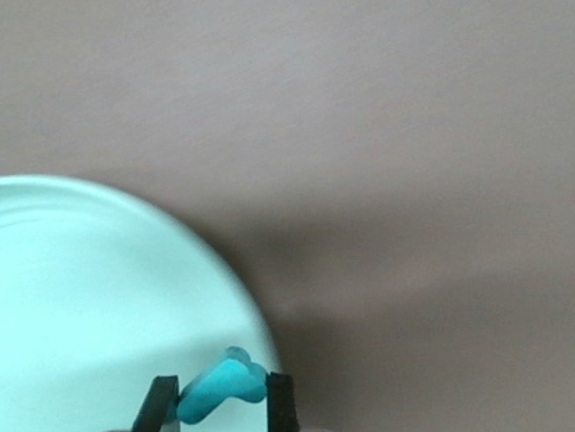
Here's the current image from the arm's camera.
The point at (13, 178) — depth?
Measured from the camera, the point at (13, 178) is 20.7 cm away.
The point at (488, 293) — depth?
Measured from the camera, the point at (488, 293) is 24.4 cm away.
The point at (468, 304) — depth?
Measured from the camera, the point at (468, 304) is 24.5 cm away.
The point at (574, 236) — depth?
Measured from the camera, the point at (574, 236) is 24.2 cm away.
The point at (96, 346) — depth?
Measured from the camera, the point at (96, 346) is 23.6 cm away.
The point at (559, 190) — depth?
Measured from the camera, the point at (559, 190) is 23.9 cm away.
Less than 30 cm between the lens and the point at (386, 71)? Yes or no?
yes
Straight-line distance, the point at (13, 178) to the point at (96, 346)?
The actual distance between the point at (13, 178) and the point at (96, 346) is close to 8.2 cm.
